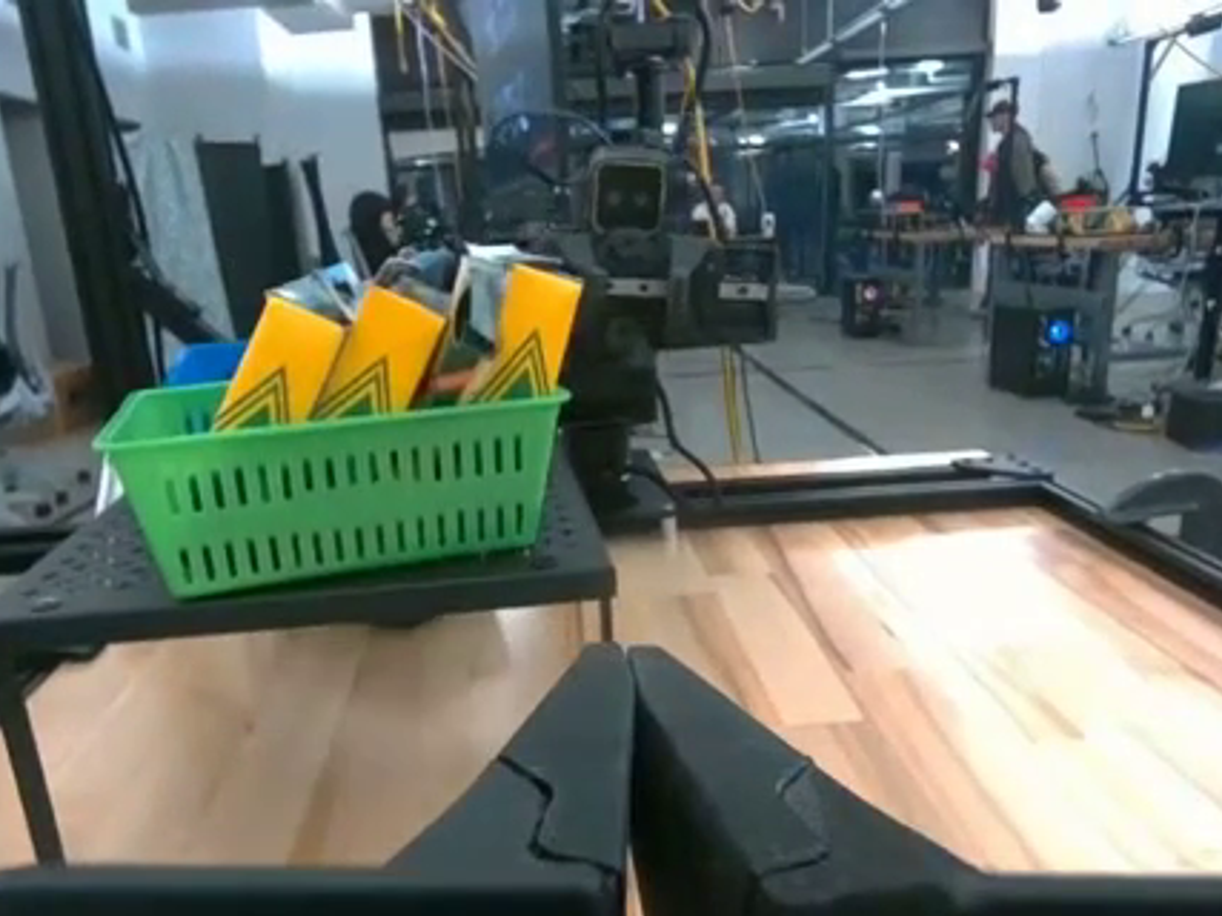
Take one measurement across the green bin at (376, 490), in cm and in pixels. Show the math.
Actual size ≈ 13.6 cm
Edge pixels: (126, 498), (550, 459)
Size in the image = √((550 − 126)² + (498 − 459)²) = 426 px
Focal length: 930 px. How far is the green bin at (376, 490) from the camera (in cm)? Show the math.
Distance = focal length × actual size ÷ size in the image = 930 × 13.6 ÷ 426 = 29.7 cm
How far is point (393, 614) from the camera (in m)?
0.312
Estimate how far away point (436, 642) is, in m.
0.585
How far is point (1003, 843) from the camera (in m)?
0.375
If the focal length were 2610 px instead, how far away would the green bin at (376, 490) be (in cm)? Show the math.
Distance = focal length × actual size ÷ size in the image = 2610 × 13.6 ÷ 426 = 83.3 cm
